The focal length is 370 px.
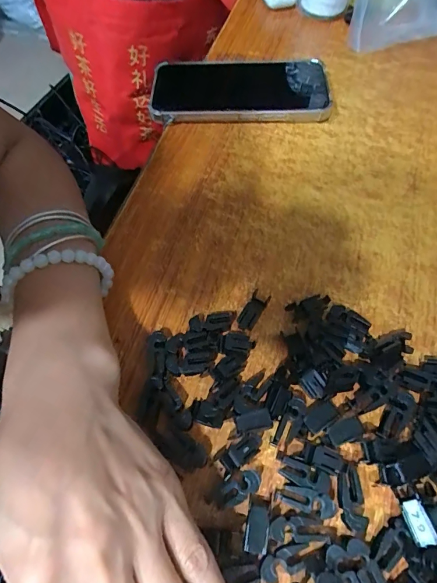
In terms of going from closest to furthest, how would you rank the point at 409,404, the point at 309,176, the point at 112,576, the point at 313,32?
the point at 112,576, the point at 409,404, the point at 309,176, the point at 313,32

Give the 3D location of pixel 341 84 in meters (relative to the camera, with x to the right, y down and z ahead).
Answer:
(0.120, -0.203, 0.360)

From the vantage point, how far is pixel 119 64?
1.769 feet

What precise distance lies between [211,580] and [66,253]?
0.172m

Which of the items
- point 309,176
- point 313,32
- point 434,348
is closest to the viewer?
point 434,348

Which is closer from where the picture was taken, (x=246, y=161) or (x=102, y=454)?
(x=102, y=454)

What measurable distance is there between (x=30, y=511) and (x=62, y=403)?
0.041m

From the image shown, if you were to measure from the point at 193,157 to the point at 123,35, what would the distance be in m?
0.316

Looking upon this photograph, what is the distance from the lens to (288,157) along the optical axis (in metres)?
0.319

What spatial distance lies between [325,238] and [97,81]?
49.3cm

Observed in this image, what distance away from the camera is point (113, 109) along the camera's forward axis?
0.607m

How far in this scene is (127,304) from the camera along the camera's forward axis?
25.0 cm

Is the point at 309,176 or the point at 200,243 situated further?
the point at 309,176

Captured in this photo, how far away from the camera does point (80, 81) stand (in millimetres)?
587

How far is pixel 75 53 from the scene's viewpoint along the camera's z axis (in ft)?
1.819

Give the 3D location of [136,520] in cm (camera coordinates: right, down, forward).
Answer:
(-3.1, 8.7, 13.9)

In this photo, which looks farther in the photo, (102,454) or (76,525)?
(102,454)

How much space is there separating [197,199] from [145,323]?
0.366 ft

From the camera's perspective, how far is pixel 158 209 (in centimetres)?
29.2

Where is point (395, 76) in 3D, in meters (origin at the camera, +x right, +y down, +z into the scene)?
(0.180, -0.219, 0.373)

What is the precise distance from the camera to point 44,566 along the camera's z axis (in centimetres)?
12.2

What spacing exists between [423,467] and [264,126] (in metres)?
0.289

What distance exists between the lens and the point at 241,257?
0.266 meters
